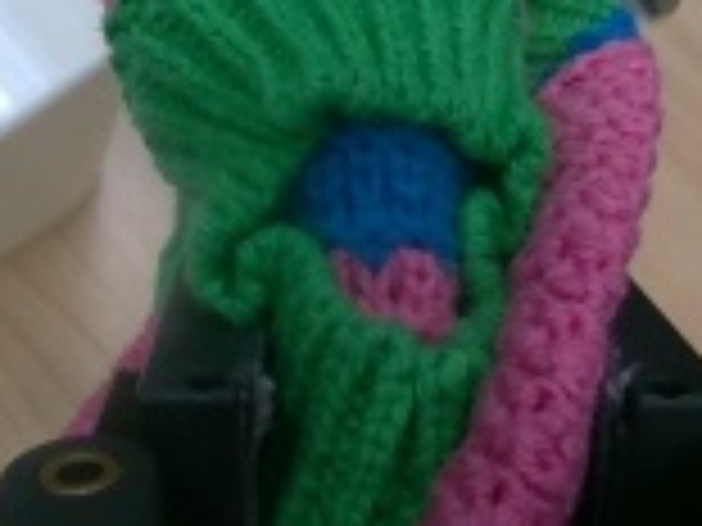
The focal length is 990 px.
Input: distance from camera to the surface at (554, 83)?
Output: roughly 0.095m
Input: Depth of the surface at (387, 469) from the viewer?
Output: roughly 0.077m
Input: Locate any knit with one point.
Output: (400, 188)
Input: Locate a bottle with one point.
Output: I can't answer that: there isn't a bottle in the photo.
